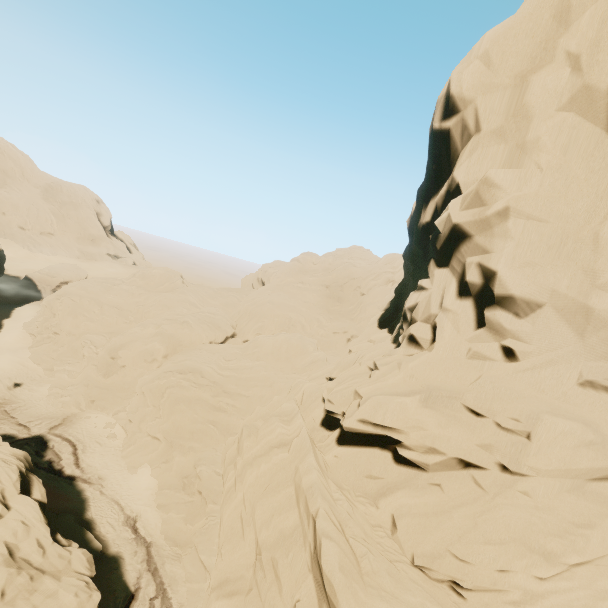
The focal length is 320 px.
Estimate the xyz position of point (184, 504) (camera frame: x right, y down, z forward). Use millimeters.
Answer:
(-9686, 16331, 25898)

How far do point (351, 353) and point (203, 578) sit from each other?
61.3 ft

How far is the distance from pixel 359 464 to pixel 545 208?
31.1ft

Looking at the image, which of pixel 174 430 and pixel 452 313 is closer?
pixel 452 313

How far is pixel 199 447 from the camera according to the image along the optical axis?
28.3m

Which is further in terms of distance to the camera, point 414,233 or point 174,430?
point 174,430

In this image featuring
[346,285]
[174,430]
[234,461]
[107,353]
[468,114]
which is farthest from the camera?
[346,285]

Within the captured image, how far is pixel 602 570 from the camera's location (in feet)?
28.2

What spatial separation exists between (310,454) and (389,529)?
3306mm

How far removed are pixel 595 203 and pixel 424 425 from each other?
24.6 ft

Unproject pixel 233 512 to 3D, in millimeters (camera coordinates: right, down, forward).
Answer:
(-2653, 7899, 12023)

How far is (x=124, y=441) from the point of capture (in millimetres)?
32817

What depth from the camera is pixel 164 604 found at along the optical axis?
20.1 meters

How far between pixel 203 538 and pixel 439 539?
1952cm

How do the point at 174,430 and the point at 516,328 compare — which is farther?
the point at 174,430

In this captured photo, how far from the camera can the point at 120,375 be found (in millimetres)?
38556

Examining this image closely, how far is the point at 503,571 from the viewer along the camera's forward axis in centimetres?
811

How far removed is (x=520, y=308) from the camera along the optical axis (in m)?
9.26

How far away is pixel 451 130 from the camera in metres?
10.6

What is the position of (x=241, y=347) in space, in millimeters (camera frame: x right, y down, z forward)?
(-7251, 5121, 37355)

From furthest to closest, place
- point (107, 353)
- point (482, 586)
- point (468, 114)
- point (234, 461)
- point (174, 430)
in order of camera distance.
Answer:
point (107, 353), point (174, 430), point (234, 461), point (468, 114), point (482, 586)

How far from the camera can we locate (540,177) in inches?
338

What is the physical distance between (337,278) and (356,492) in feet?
128
